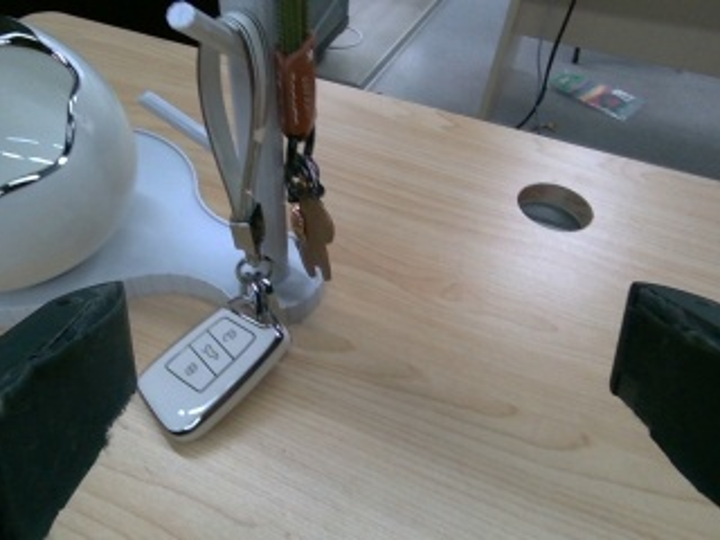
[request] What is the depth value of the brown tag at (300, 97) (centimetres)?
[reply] 17.7 centimetres
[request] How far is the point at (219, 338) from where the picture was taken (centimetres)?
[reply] 21.0 centimetres
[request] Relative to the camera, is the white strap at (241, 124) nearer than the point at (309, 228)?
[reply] yes
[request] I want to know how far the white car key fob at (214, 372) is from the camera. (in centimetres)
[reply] 20.3 centimetres
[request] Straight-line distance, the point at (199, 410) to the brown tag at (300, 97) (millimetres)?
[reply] 131 millimetres
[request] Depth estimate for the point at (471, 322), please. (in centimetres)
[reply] 26.4 centimetres
